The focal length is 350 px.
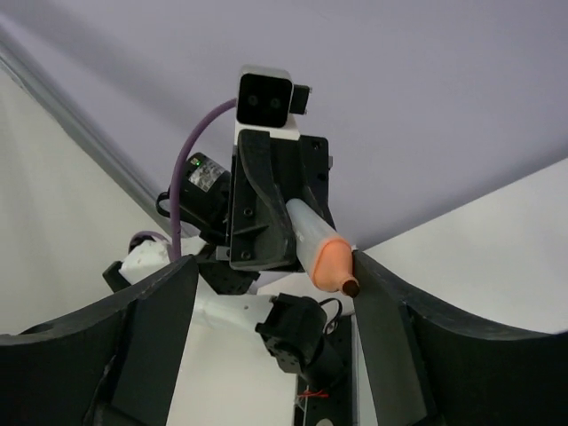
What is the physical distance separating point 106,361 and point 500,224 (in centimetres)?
58.9

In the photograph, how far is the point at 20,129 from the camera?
0.695 m

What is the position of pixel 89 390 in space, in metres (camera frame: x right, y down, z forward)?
(-0.038, 0.034, 0.068)

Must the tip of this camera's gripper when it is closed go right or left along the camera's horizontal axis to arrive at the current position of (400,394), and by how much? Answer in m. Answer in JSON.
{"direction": "right", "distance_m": 0.033}

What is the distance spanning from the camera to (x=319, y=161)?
0.825 feet

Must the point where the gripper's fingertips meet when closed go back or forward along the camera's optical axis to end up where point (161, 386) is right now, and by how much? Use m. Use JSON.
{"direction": "back", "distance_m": 0.044}

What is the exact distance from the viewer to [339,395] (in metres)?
0.474

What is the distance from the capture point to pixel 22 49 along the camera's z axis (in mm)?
609

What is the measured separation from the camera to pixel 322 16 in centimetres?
52.7

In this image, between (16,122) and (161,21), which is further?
(16,122)

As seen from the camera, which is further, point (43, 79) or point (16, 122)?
point (16, 122)

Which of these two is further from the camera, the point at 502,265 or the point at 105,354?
the point at 502,265

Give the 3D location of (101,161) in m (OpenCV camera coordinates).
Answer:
(-0.363, -0.107, 0.686)

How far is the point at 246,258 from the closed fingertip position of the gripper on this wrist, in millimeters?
77

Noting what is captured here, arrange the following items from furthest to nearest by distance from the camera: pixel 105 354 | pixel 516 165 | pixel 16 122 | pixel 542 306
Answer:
1. pixel 16 122
2. pixel 516 165
3. pixel 542 306
4. pixel 105 354

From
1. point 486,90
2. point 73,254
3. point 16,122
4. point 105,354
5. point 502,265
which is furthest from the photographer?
point 73,254

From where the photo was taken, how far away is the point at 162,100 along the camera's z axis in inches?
24.81

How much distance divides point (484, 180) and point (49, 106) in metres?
0.806

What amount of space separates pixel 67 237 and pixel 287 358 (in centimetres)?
67.5

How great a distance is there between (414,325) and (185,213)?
0.289 m

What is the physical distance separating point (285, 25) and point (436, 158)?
0.339 metres

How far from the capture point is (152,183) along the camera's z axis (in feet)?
2.376

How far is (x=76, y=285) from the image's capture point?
929mm

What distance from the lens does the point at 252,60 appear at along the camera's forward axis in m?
0.568

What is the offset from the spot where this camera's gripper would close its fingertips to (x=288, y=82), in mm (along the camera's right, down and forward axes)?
(8, -123, 123)

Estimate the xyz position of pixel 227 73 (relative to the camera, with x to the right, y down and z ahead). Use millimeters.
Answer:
(-98, -239, 587)

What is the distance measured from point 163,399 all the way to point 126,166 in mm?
691
